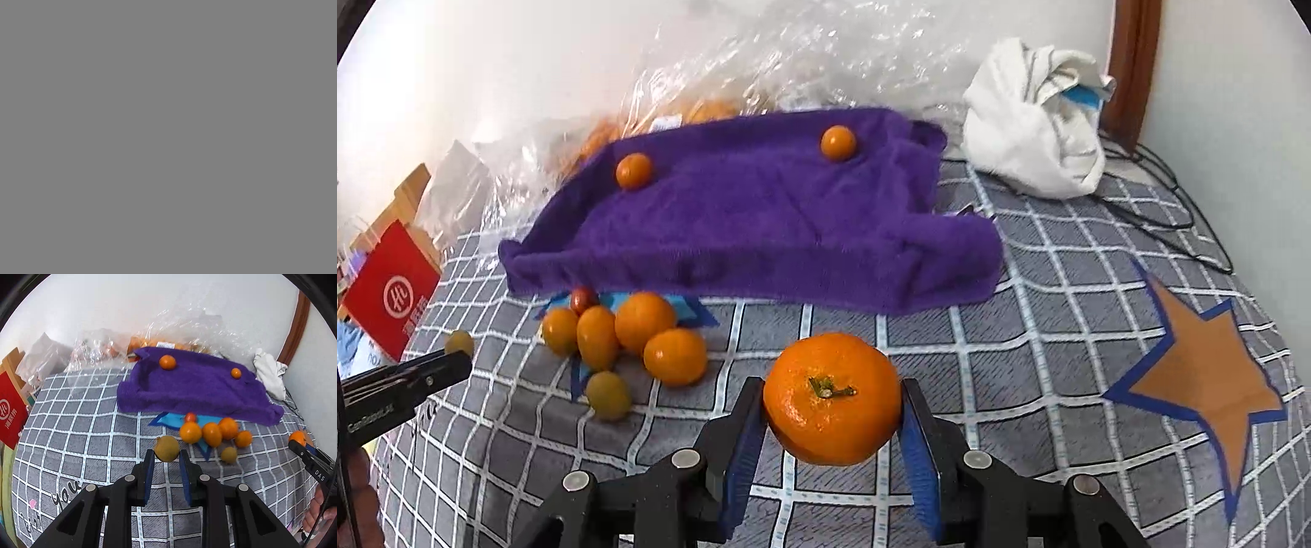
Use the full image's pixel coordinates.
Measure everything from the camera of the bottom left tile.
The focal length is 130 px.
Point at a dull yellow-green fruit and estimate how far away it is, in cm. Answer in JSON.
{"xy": [166, 448], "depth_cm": 11.3}
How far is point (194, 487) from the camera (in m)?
0.072
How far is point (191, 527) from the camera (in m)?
0.123
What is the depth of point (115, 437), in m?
0.187
